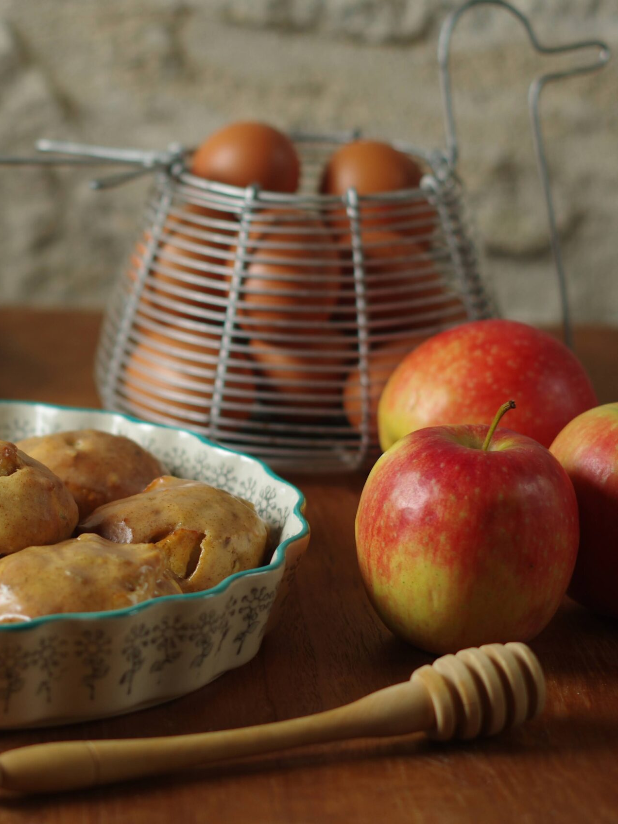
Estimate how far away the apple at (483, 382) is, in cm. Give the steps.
Opposite edges: (378, 405), (597, 397)
Actual size ≈ 8.3 cm
Size in pixels = sqrt((597 - 378)^2 + (405 - 397)^2) = 219 px
Focal length ≈ 2580 px
Distance from the camera = focal length * actual size / size in pixels = 2580 * 8.3 / 219 = 97.8 cm
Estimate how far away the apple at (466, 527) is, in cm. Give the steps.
Opposite edges: (510, 399), (510, 641)
Actual size ≈ 8.0 cm
Size in pixels = 641 - 399 = 242 px
Distance from the camera = focal length * actual size / size in pixels = 2580 * 8.0 / 242 = 85.3 cm
